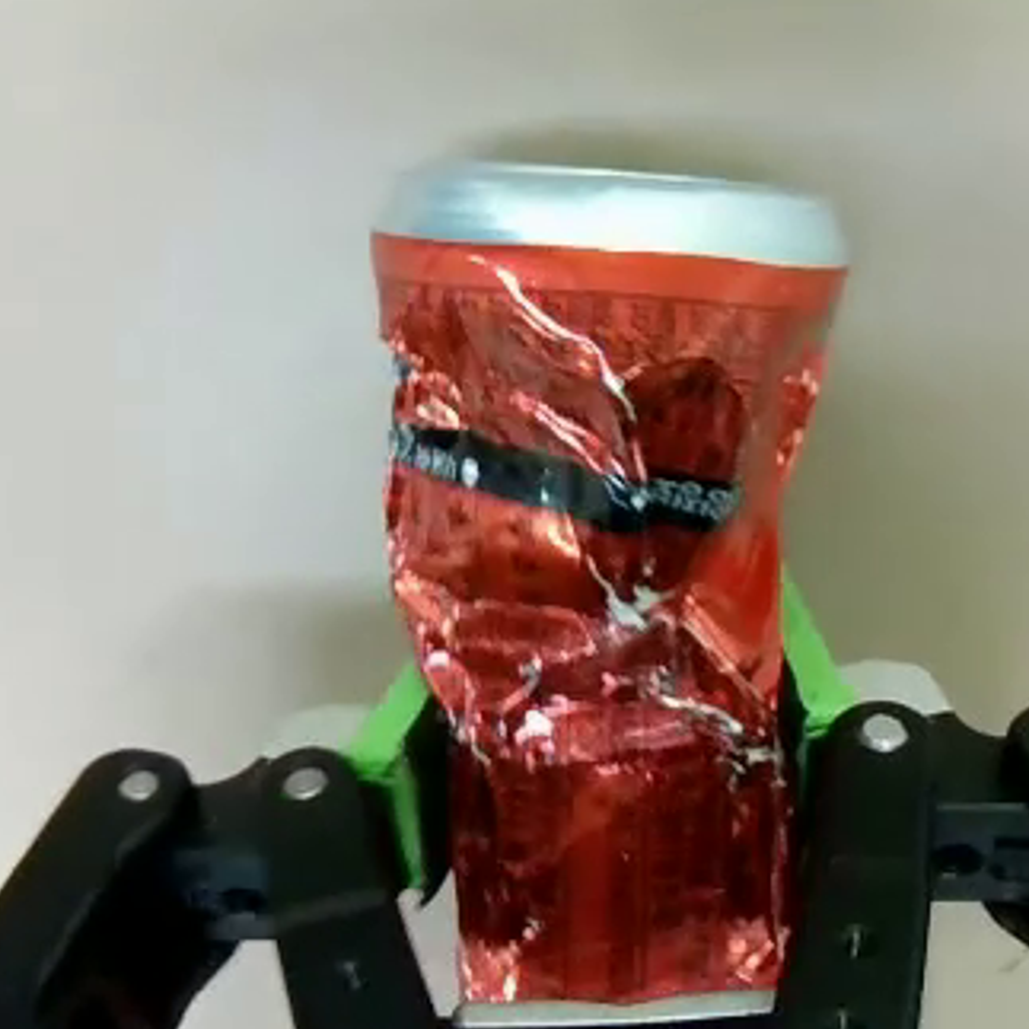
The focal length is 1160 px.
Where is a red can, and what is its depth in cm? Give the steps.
Position in the image: (606, 336)
Edges: (391, 580), (777, 589)
Span in the image = √((777 − 391)² + (589 − 580)²) = 386 px
Actual span ≈ 3.9 cm
Depth = focal length × actual span ÷ span in the image = 1160 × 3.9 ÷ 386 = 11.7 cm
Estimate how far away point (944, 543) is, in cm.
16.0
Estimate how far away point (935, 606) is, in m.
0.161
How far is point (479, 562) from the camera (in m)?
0.111
